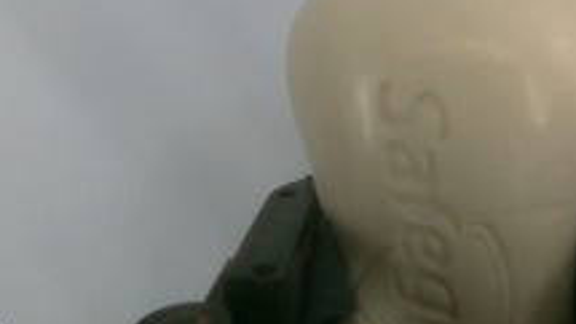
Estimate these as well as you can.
Input: I'd like to know which is nearer the camera: the spot at (317, 65) or the spot at (6, 159).
Output: the spot at (317, 65)
Input: What's the range from the camera to the spot at (207, 188)?
Output: about 0.136 m
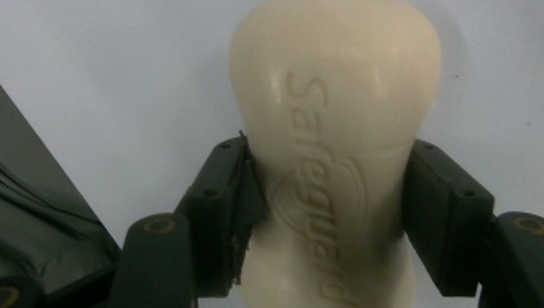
Input: I'd like to know which is nearer the camera: the spot at (543, 41) or the spot at (30, 30).
Output: the spot at (543, 41)
Input: What's the range from the camera to the spot at (128, 102)?
Output: about 0.111 m
